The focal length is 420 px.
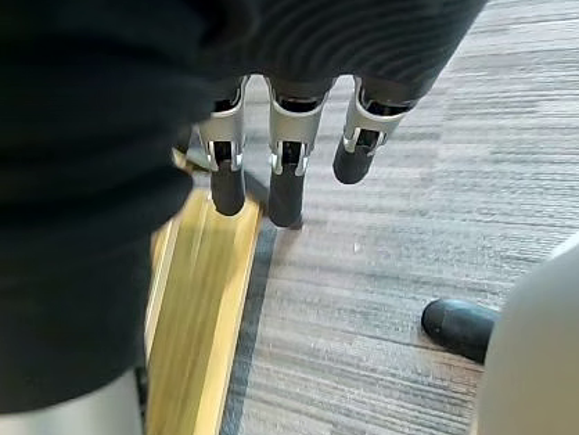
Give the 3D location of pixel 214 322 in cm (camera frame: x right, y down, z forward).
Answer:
(-10.2, 14.0, 55.1)

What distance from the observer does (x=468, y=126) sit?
583mm

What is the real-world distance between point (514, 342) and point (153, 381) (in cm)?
52.3

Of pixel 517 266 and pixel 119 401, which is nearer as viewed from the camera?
pixel 119 401

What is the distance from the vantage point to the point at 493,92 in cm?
58.2

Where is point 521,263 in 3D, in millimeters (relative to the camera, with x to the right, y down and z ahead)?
(275, 56, 524)

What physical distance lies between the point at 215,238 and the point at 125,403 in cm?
51.6

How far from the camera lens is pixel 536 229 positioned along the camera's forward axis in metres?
0.527

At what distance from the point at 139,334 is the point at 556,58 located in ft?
2.147

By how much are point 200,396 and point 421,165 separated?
431mm

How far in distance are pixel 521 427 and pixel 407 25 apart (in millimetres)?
113

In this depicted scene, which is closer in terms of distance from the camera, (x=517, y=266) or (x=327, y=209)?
(x=517, y=266)

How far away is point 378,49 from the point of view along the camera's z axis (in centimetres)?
7.8

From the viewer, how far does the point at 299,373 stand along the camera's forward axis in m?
0.594

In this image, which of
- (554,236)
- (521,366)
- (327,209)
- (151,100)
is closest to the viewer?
(151,100)

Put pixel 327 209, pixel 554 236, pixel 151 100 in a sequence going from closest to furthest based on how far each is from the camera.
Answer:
1. pixel 151 100
2. pixel 554 236
3. pixel 327 209

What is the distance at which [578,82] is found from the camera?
547mm

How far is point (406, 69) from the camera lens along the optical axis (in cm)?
8.9

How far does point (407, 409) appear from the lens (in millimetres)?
532

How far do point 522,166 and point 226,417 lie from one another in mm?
535

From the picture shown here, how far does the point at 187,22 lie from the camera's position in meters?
0.047

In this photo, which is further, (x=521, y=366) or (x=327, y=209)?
(x=327, y=209)

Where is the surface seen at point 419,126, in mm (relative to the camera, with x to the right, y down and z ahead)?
(180, -128, 609)
